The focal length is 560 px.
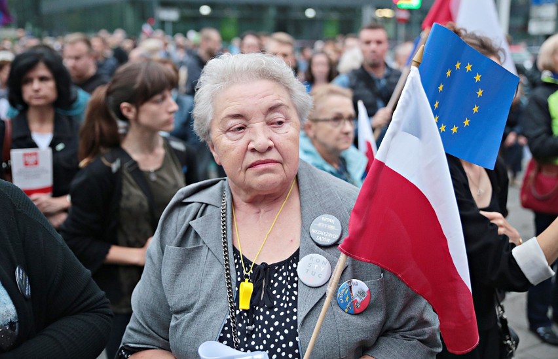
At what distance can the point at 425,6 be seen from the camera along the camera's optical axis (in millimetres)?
38406

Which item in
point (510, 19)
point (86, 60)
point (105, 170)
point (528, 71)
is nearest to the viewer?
point (105, 170)

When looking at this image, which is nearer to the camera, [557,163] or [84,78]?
[557,163]

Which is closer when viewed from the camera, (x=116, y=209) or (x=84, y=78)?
(x=116, y=209)

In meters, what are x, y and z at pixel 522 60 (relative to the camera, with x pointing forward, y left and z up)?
(16.75, -7.29, 3.56)

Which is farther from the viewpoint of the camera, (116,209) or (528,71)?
(528,71)

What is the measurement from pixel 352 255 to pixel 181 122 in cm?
515

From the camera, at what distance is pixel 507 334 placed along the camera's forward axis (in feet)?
8.56

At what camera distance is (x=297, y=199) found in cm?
222

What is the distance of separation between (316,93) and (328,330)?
8.33 ft

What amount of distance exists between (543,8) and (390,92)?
637 centimetres

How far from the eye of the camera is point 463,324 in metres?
1.87

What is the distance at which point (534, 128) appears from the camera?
14.8ft

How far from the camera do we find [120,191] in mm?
3172

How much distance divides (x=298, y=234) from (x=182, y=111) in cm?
488

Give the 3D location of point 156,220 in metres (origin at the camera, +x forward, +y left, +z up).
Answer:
(3.29, 0.72, -0.24)

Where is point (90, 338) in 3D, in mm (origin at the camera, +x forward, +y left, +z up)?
(1915, 645, -544)

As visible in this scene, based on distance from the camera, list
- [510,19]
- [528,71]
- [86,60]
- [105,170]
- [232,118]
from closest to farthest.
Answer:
[232,118], [105,170], [86,60], [528,71], [510,19]

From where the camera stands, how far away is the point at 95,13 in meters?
41.9

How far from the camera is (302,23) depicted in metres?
39.6

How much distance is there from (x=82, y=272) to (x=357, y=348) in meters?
1.00

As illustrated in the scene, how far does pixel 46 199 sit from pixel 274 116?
2265 mm

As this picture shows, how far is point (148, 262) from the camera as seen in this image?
222 centimetres
